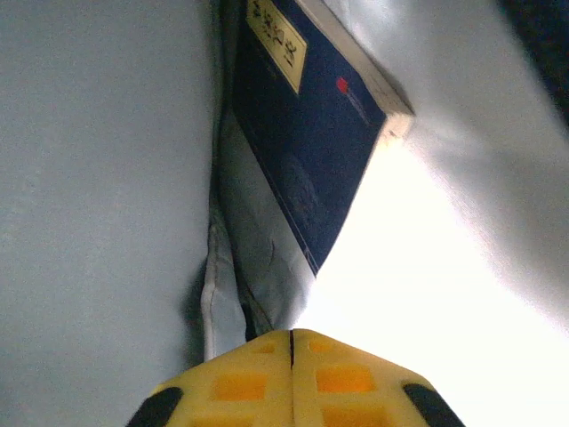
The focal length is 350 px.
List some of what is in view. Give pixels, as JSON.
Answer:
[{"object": "navy book", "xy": [307, 160]}]

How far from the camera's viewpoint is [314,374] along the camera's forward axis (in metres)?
0.07

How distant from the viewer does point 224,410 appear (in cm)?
5.8

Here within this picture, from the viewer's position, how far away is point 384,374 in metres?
0.07

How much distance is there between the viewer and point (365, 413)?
58 mm

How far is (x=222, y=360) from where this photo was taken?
0.240 feet

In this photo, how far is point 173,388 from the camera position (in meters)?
0.06

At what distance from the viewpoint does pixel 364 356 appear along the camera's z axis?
7.3 cm
